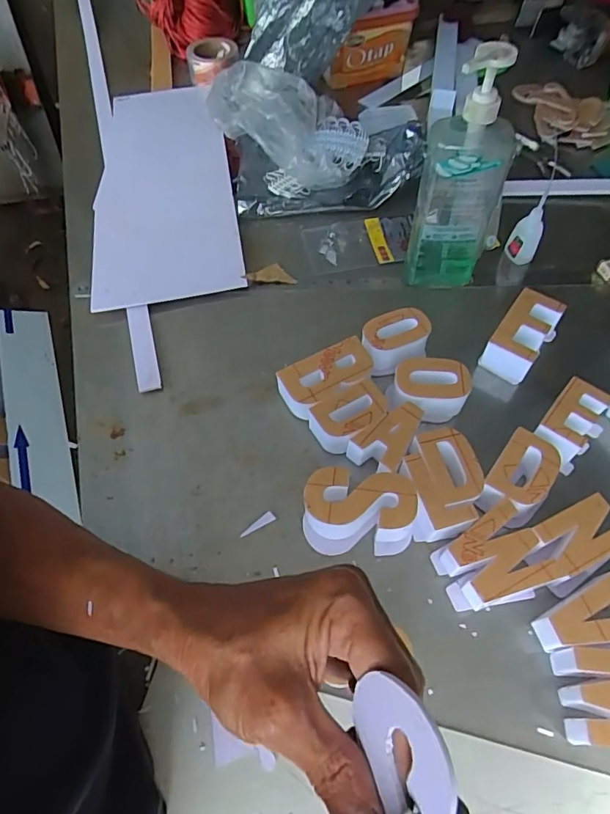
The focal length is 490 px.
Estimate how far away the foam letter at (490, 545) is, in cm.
47.8
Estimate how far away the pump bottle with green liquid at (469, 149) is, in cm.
59.0
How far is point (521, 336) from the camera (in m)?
0.595
